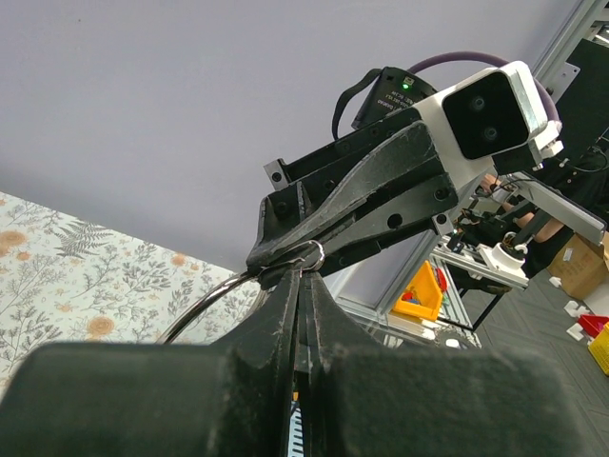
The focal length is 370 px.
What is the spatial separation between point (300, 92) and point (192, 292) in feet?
1.461

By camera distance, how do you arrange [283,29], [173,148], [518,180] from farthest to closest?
[518,180] → [173,148] → [283,29]

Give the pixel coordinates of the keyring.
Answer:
(203,305)

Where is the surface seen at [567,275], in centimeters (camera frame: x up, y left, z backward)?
(-44.6, -276.4, -387.4)

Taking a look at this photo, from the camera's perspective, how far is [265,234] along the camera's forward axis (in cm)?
18.8

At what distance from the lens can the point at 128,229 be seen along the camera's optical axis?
0.865 metres

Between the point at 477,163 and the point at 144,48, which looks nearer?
the point at 477,163

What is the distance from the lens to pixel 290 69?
0.675 meters

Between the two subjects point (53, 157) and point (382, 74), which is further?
point (53, 157)

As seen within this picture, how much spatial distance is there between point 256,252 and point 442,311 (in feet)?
3.226

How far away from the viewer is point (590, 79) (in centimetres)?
78.7

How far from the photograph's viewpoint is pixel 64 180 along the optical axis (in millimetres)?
808

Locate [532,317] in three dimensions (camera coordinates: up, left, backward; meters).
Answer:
(-0.696, -1.871, -3.036)

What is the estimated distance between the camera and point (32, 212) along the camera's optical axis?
0.755m

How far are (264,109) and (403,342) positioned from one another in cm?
63.7

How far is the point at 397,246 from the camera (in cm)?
84.5

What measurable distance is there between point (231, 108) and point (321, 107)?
173mm

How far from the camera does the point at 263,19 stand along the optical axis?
63.6 cm
